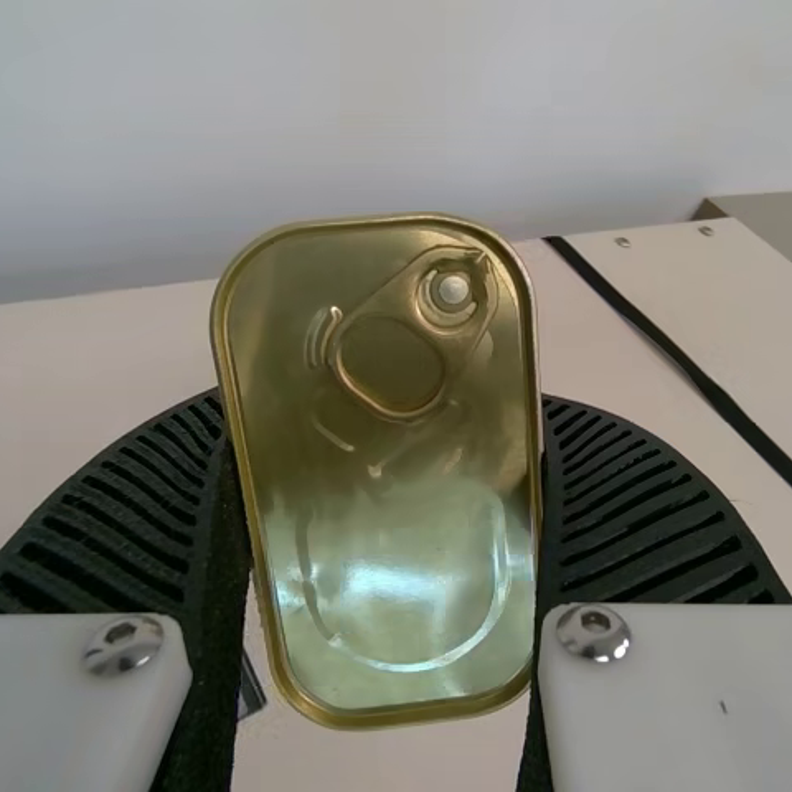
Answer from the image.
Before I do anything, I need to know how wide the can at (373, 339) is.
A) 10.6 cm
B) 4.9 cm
B) 4.9 cm
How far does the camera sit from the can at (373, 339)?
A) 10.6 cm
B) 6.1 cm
A) 10.6 cm
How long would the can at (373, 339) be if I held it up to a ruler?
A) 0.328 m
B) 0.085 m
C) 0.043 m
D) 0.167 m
B) 0.085 m
